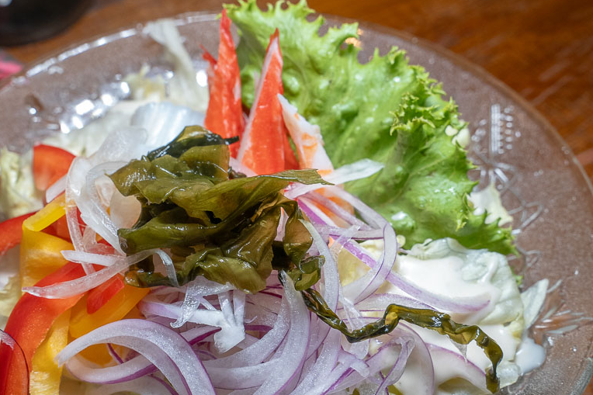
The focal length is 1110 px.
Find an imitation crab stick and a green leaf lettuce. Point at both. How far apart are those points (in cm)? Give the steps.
Imitation crab stick: at (225, 88), depth ≈ 36.5 cm
Green leaf lettuce: at (372, 120), depth ≈ 36.4 cm
Difference in the image plane ≈ 5.0 cm
Depth difference = 36.5 − 36.4 = 0.1 cm
Total distance = √(difference in the image plane² + depth difference²) = √(5.0² + 0.1²) = 5.0 cm
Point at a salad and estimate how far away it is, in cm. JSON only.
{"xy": [248, 268], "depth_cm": 30.7}
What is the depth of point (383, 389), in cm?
31.7
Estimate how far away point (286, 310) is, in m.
0.318
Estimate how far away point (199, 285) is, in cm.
31.3
